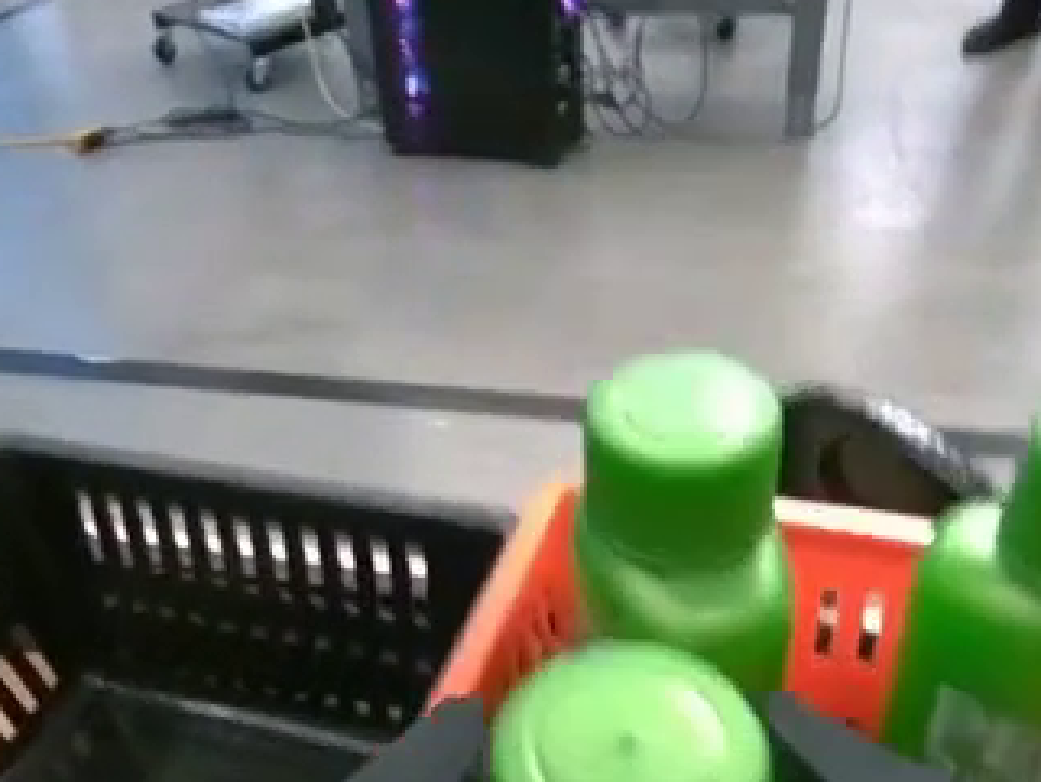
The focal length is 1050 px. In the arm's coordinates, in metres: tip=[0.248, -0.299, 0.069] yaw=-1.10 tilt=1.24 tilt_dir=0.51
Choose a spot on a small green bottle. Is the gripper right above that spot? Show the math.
Small green bottle: pixel (627, 770)
Spot straight below the gripper: (628, 725)
Gap right in the image ≈ -0.001 m
Gap up in the image ≈ -0.015 m
Image right, in the arm's axes = (cos(yaw), sin(yaw)) = (cos(-1.10), sin(-1.10)) = (0.454, -0.891)
Image up, in the arm's axes = (-sin(yaw), cos(yaw)) = (0.891, 0.454)
Move = gap right × image right + gap up × image up = -0.001 × (0.454, -0.891) + (-0.015) × (0.891, 0.454) = (-0.014, -0.006) m
New position = tip + move = (0.248, -0.299) + (-0.014, -0.006) = (0.234, -0.305) m
Length of the move = √((-0.014)² + (-0.006)²) = 0.015 m
Lined up (within 0.02 m)? 0.015 < 0.02, so yes
